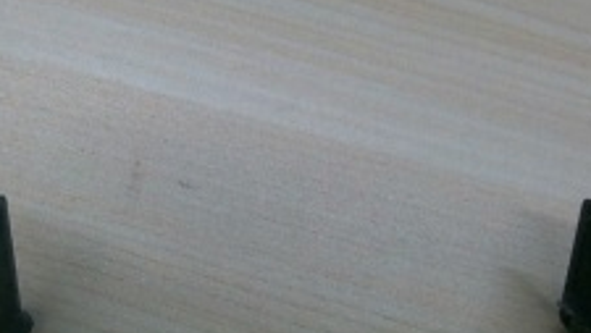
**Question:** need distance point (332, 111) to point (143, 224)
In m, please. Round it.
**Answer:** ~0.05 m

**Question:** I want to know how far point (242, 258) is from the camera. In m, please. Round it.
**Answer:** ~0.10 m

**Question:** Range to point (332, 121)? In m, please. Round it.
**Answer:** ~0.12 m

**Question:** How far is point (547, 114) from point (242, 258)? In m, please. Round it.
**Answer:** ~0.07 m

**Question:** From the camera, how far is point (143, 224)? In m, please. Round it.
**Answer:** ~0.11 m

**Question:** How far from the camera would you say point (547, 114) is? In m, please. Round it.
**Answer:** ~0.13 m

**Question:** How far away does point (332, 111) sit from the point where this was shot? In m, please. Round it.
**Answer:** ~0.12 m

